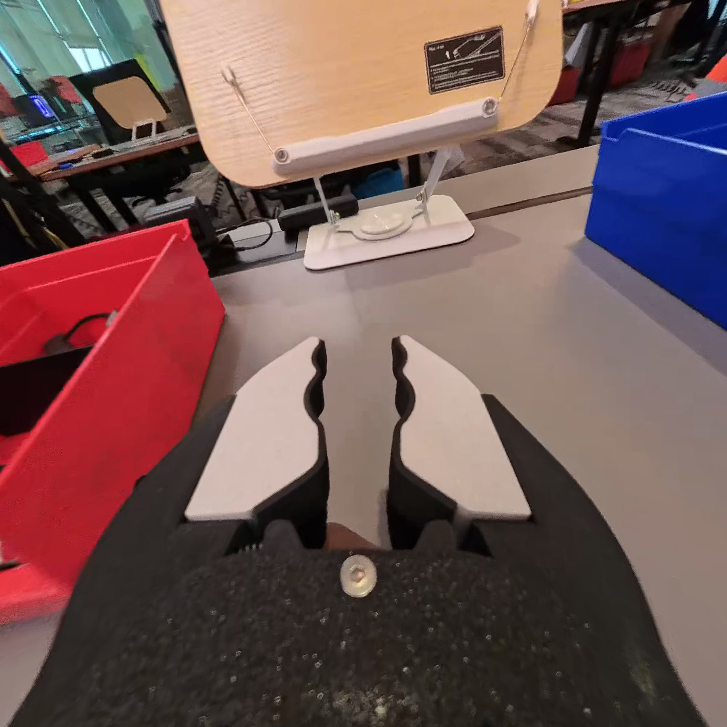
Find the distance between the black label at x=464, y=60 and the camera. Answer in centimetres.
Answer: 27.7 cm.
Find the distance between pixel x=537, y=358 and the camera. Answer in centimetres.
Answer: 23.6 cm.
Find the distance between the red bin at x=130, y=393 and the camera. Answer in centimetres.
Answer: 18.7 cm.
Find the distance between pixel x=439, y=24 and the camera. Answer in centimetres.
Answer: 27.0 cm.
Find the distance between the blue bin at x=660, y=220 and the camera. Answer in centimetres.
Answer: 24.4 cm.
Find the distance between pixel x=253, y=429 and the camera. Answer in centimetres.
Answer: 8.1 cm.
